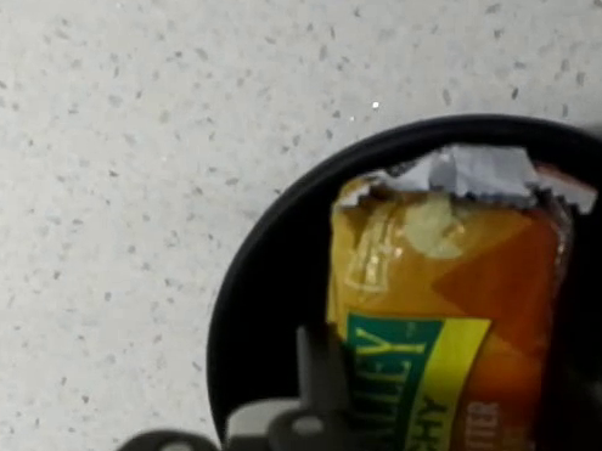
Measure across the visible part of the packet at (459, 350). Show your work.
Real span: about 3.8 cm
Edges: (331, 323), (543, 369)
Apparent span = sqrt((543 - 331)^2 + (369 - 323)^2) = 217 px
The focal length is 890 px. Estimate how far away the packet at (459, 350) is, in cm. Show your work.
Depth = focal length * real span / apparent span = 890 * 3.8 / 217 = 15.6 cm
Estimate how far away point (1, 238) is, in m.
0.27
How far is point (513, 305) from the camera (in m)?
0.15
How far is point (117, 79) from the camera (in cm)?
24.7
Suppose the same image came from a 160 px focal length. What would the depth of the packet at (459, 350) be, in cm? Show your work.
Depth = focal length * real span / apparent span = 160 * 3.8 / 217 = 2.8 cm
